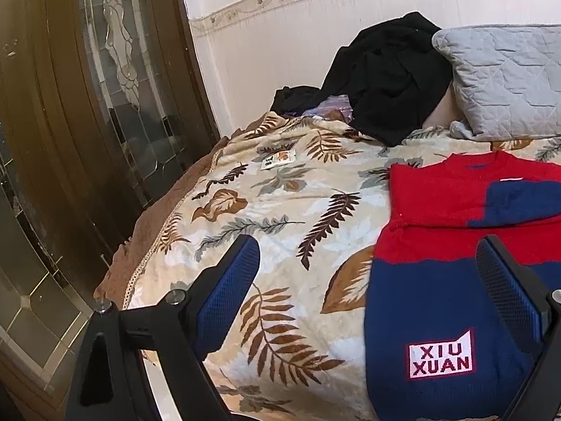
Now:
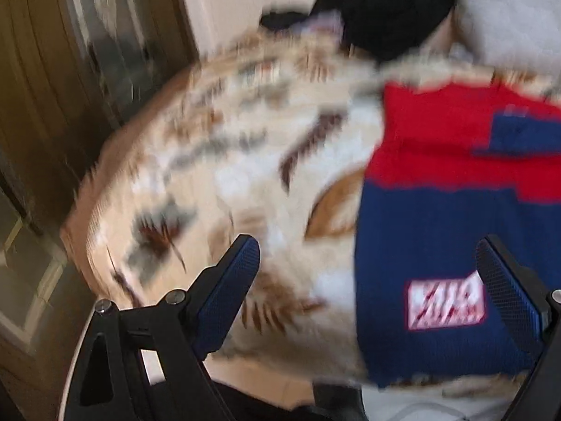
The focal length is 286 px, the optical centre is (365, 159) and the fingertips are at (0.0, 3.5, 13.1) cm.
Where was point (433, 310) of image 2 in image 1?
[430, 363]
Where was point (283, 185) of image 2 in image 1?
[303, 264]
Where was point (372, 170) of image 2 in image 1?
[380, 248]
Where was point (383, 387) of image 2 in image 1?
out of view
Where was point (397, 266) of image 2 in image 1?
[402, 328]
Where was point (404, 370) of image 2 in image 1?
[408, 415]
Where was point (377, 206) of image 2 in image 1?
[384, 279]
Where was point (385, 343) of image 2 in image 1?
[390, 392]
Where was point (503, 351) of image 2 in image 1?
[494, 393]
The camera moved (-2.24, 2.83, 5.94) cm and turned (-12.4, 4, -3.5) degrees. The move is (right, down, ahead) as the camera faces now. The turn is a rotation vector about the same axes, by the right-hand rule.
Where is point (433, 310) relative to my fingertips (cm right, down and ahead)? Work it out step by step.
Match in image 1: (430, 363)
Lens distortion: too large to triangulate
Estimated depth ≈ 23.1 cm
Right of the camera ≈ 6.2 cm
Down from the camera ≈ 14.0 cm
Offset = (right, down, depth) - fingertips = (6.2, 14.0, 23.1) - (0.0, 3.5, 13.1) = (6.2, 10.5, 10.0) cm
Between the fingers? no
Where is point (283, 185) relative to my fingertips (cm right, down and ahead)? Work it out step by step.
Match in image 1: (303, 264)
Lens distortion: too large to triangulate
Estimated depth ≈ 36.9 cm
Right of the camera ≈ -11.0 cm
Down from the camera ≈ 3.5 cm
Offset = (right, down, depth) - fingertips = (-11.0, 3.5, 36.9) - (0.0, 3.5, 13.1) = (-11.0, 0.0, 23.8) cm
Between the fingers? no
